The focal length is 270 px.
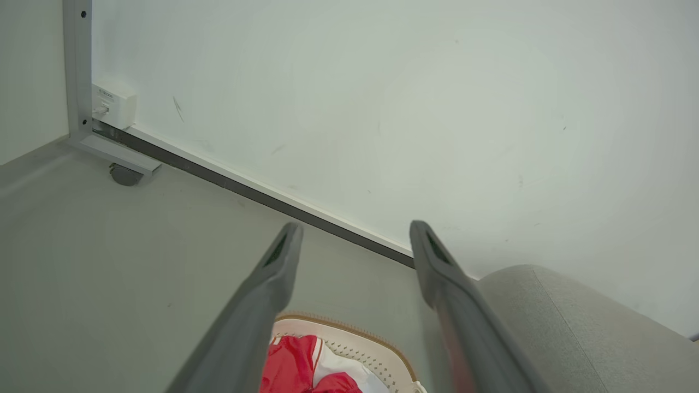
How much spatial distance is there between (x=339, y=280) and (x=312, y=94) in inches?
19.43

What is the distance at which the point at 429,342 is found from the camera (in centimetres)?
73.1

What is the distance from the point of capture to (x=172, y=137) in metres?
0.713

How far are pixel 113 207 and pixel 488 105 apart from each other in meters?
0.896

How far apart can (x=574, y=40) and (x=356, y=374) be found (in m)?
0.819

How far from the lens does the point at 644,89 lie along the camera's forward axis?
23.00 inches

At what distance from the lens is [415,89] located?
2.031 feet

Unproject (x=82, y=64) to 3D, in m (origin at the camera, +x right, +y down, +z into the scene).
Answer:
(-0.528, -0.282, 0.494)

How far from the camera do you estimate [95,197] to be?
0.574 meters

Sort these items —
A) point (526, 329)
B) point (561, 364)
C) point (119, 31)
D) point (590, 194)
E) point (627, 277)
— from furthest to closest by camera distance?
1. point (627, 277)
2. point (590, 194)
3. point (119, 31)
4. point (526, 329)
5. point (561, 364)

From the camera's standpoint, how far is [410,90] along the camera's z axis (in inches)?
24.45

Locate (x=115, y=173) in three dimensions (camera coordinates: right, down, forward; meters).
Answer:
(-0.556, -0.078, 0.614)

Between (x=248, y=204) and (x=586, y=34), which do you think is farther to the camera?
(x=248, y=204)

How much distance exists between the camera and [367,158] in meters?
0.723

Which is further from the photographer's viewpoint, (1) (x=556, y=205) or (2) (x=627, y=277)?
(2) (x=627, y=277)

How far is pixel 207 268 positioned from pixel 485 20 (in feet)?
2.604

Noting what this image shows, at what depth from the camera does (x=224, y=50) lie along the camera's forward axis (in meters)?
0.591

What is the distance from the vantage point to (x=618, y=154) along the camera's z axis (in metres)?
0.674

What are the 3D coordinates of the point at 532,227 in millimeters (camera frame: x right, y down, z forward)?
(572, 66, 823)

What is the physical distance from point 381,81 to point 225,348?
64.8cm

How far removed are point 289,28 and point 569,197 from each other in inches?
34.10

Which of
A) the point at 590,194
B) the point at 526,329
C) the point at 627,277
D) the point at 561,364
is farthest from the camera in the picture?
the point at 627,277

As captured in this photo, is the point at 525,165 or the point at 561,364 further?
the point at 525,165
